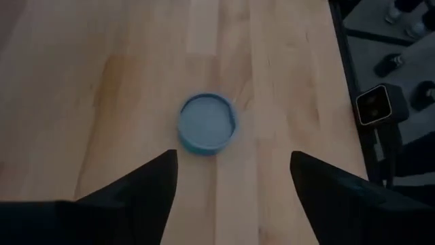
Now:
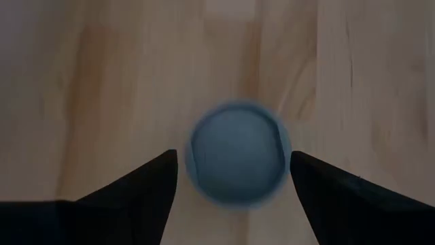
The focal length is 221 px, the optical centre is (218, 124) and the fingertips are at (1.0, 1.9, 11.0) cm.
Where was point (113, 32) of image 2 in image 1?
[129, 58]
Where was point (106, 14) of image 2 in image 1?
[125, 48]
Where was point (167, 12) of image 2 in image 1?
[163, 48]
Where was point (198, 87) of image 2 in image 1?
[182, 90]
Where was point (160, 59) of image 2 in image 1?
[159, 74]
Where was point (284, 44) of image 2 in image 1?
[233, 69]
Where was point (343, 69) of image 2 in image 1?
[268, 85]
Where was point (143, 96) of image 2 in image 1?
[148, 94]
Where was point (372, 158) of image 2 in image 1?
[287, 132]
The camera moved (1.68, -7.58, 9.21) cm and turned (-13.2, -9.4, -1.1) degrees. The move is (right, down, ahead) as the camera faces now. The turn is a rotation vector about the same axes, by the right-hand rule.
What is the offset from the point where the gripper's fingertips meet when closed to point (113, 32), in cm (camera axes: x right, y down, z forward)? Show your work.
Same point in image 1: (129, 58)
Lens distortion: small
With the camera's turn undone = (129, 58) rotated by (13.2, 9.4, 1.1) degrees = (164, 1)
Parallax in x = 164 - 113 = 51 px
Pixels from centre = 164 - 218 = -54 px
Depth = (focal length * move right - pixels from centre * move ahead) / parallax = (221 * 1.68 - (-54) * 9.21) / 51 = (371.28 - (-497.34)) / 51 = 868.62 / 51 = 17.0 cm
Right of the camera: about -8.2 cm
Down from the camera: about -7.2 cm
Offset = (right, down, depth) - fingertips = (-8.2, -7.2, 17.0) - (1.0, 1.9, 11.0) = (-9.2, -9.1, 6.0) cm
Between the fingers? no
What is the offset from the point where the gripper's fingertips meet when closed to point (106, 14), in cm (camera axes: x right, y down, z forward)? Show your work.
Same point in image 1: (125, 48)
Lens distortion: small
With the camera's turn undone = (125, 48) rotated by (13.2, 9.4, 1.1) degrees = (160, -10)
Parallax in x = 160 - 106 = 54 px
Pixels from centre = 160 - 218 = -58 px
Depth = (focal length * move right - pixels from centre * move ahead) / parallax = (221 * 1.68 - (-58) * 9.21) / 54 = (371.28 - (-534.18)) / 54 = 905.46 / 54 = 16.8 cm
Right of the camera: about -8.7 cm
Down from the camera: about -8.5 cm
Offset = (right, down, depth) - fingertips = (-8.7, -8.5, 16.8) - (1.0, 1.9, 11.0) = (-9.7, -10.4, 5.8) cm
Between the fingers? no
